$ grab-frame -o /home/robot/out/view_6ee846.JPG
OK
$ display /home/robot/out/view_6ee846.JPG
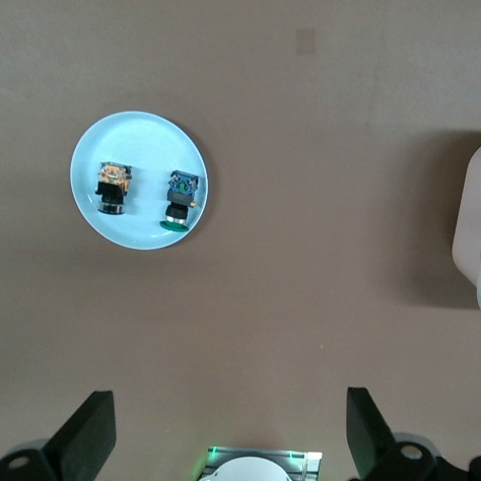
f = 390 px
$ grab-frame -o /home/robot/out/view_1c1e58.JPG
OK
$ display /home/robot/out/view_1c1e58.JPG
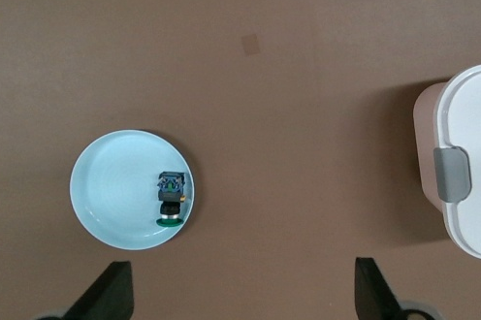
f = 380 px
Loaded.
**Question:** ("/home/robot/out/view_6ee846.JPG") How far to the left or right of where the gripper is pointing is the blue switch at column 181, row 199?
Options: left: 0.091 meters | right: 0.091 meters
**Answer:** left: 0.091 meters

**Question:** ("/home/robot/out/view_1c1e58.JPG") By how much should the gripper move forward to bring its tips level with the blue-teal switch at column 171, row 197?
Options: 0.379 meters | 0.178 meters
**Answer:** 0.379 meters

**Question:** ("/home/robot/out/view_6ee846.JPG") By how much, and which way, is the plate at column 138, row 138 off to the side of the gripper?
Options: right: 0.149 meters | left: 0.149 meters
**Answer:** left: 0.149 meters

